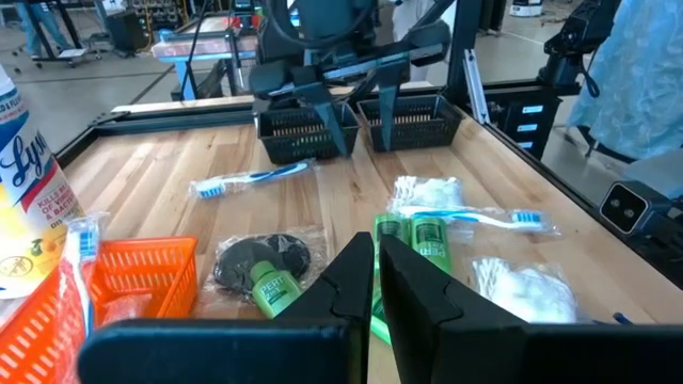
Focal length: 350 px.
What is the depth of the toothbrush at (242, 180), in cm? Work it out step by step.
Actual size: about 16.7 cm
Endpoints: (196, 191), (311, 166)
Size in the image = sqrt((311 - 196)^2 + (191 - 166)^2) = 118 px
Distance = focal length * actual size / size in the image = 350 * 16.7 / 118 = 49.5 cm
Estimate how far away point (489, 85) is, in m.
0.762
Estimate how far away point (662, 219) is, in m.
0.334
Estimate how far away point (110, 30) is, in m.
4.464
